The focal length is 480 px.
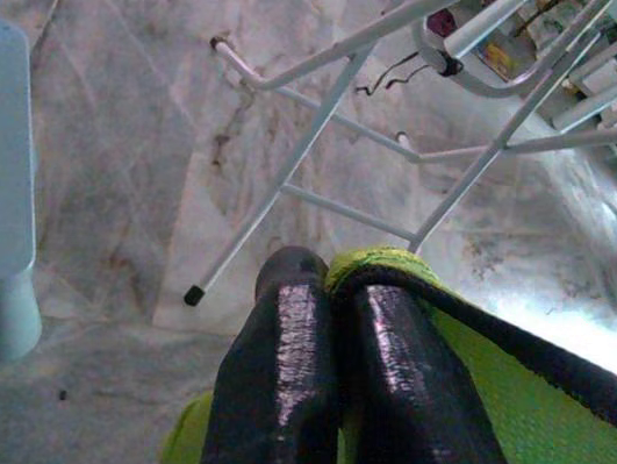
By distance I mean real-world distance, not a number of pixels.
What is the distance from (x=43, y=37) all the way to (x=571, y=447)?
100.3cm

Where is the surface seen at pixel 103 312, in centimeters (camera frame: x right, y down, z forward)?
(-31.9, 12.5, 72.4)

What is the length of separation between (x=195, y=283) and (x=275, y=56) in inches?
25.54

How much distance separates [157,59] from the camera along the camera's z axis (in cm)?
96.5

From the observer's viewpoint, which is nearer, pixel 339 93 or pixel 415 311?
pixel 415 311

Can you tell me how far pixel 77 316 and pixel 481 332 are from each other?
2.421ft

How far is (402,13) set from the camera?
565 millimetres

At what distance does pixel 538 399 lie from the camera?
0.072 m

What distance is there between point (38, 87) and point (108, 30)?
20.5 centimetres

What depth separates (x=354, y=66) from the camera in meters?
0.715

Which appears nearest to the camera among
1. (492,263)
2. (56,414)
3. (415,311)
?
(415,311)

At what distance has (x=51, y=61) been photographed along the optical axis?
2.733ft

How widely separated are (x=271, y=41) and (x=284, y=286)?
1.231 metres

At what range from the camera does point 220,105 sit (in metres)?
1.015

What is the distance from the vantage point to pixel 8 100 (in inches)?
18.50

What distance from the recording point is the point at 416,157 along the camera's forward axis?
1.129m

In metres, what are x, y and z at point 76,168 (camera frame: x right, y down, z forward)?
(-0.392, -0.108, 0.786)

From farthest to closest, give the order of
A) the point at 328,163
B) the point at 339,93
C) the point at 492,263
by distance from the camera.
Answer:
the point at 492,263, the point at 328,163, the point at 339,93

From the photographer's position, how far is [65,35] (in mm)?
866

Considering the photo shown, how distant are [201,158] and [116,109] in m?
0.178

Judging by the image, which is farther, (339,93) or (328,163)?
(328,163)

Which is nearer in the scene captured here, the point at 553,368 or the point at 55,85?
the point at 553,368

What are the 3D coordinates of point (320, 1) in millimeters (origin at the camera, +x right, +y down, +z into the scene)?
(33, -675, 1395)
